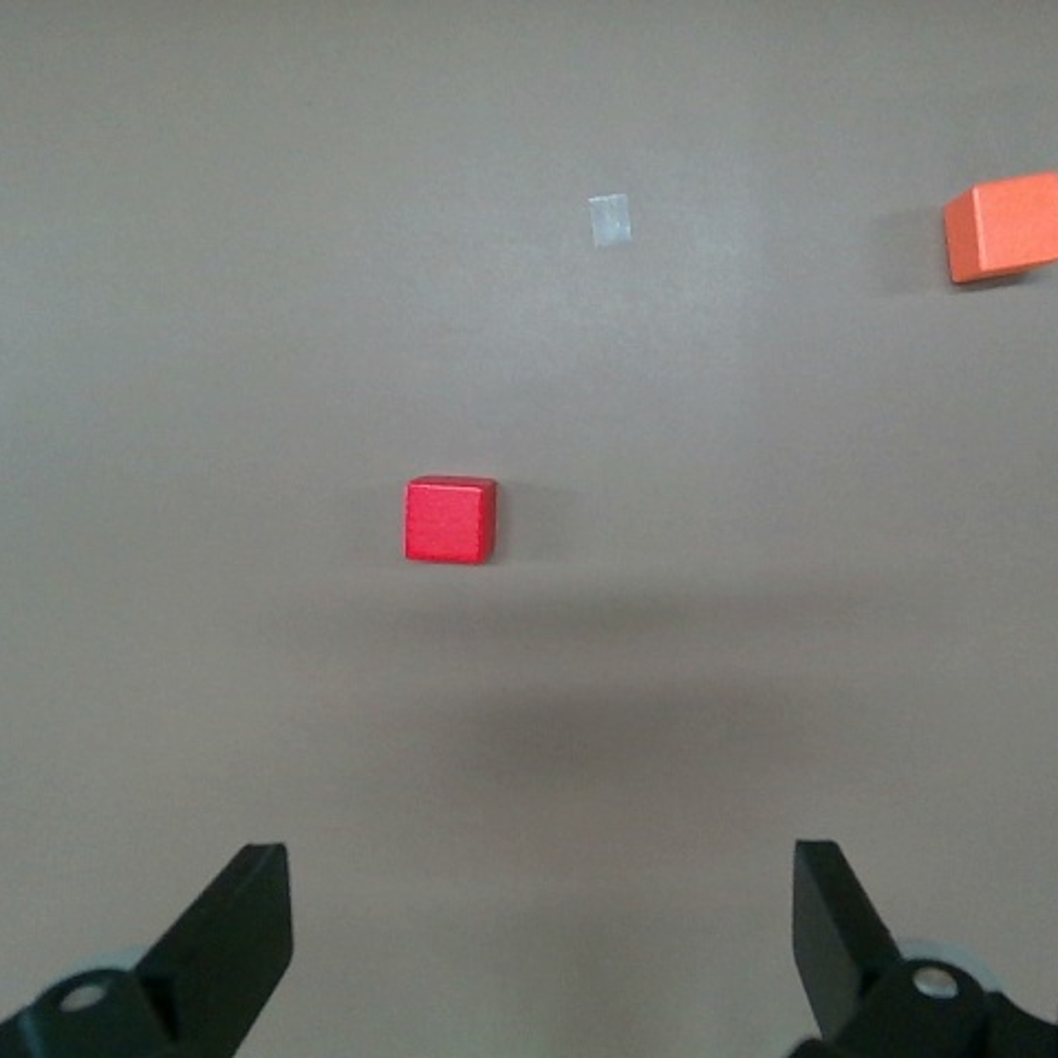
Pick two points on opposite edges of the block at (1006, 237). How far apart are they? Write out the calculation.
Real size ≈ 5.1 cm
Endpoints: (997, 182), (1013, 271)
Size in pixels = sqrt((1013 - 997)^2 + (271 - 182)^2) = 90 px
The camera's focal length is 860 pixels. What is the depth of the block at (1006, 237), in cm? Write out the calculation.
Distance = focal length * real size / size in pixels = 860 * 5.1 / 90 = 48.7 cm
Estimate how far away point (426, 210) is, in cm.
54.3
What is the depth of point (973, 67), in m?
0.518
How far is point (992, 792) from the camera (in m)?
0.587
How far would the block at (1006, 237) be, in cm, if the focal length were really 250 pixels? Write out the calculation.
Distance = focal length * real size / size in pixels = 250 * 5.1 / 90 = 14.2 cm
